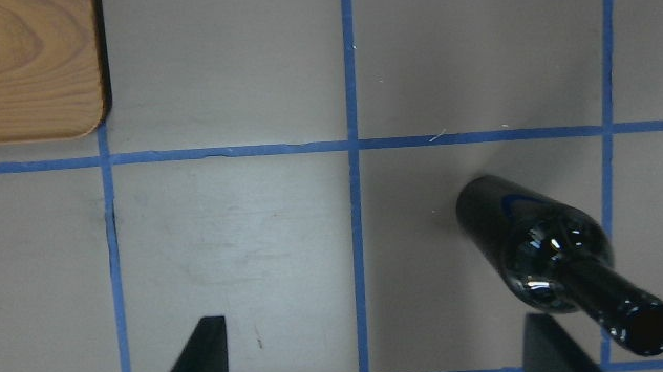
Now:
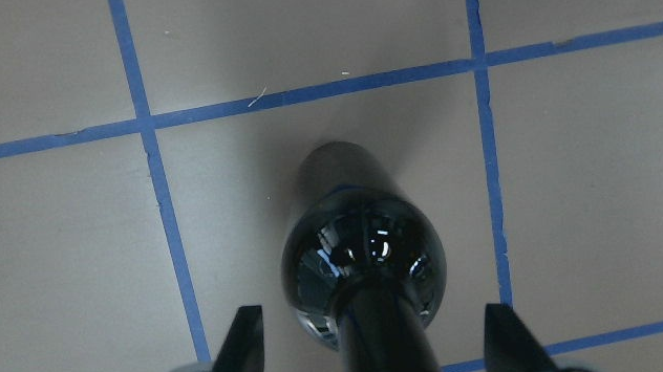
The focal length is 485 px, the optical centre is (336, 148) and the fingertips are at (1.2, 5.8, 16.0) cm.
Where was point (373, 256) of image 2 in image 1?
[573, 244]
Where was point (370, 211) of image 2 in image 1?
[563, 217]
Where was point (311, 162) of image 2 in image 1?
[477, 187]
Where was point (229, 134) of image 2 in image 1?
[412, 160]
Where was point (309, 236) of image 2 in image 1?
[522, 234]
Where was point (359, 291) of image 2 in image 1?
[571, 263]
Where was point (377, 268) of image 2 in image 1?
[578, 250]
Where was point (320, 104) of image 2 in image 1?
[482, 145]
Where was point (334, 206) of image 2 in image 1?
[533, 215]
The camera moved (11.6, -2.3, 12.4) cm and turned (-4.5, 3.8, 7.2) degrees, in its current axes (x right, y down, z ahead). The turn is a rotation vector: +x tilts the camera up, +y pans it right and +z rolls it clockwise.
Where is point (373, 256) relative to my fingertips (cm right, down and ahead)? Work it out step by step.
Same point in image 1: (573, 244)
Lens distortion: small
Corrected for the turn = (573, 244) rotated by (4.5, -3.8, -7.2) degrees = (540, 176)
Shift in x = 540 - 373 = 167 px
Pixels from centre = 540 - 336 = 204 px
Depth = (focal length * move right - pixels from centre * move ahead) / shift = (485 * 11.6 - 204 * 12.4) / 167 = (5626 - 2529.6) / 167 = 3096.4 / 167 = 18.5 cm
Right of the camera = (x - centre x) * depth / focal length = (373 - 336) * 18.5 / 485 = 1.4 cm
Down from the camera = (y - centre y) * depth / focal length = (256 - 148) * 18.5 / 485 = 4.1 cm
From the fingertips = (right, down, depth) - fingertips = (1.4, 4.1, 18.5) - (1.2, 5.8, 16.0) = (0.2, -1.7, 2.5) cm
Between the fingers? no
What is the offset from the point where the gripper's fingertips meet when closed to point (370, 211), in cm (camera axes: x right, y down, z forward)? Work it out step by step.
Same point in image 1: (563, 217)
Lens distortion: small
Corrected for the turn = (563, 217) rotated by (4.5, -3.8, -7.2) degrees = (528, 151)
Shift in x = 528 - 370 = 158 px
Pixels from centre = 528 - 336 = 192 px
Depth = (focal length * move right - pixels from centre * move ahead) / shift = (485 * 11.6 - 192 * 12.4) / 158 = (5626 - 2380.8) / 158 = 3245.2 / 158 = 20.5 cm
Right of the camera = (x - centre x) * depth / focal length = (370 - 336) * 20.5 / 485 = 1.4 cm
Down from the camera = (y - centre y) * depth / focal length = (211 - 148) * 20.5 / 485 = 2.7 cm
From the fingertips = (right, down, depth) - fingertips = (1.4, 2.7, 20.5) - (1.2, 5.8, 16.0) = (0.2, -3.1, 4.5) cm
Between the fingers? no
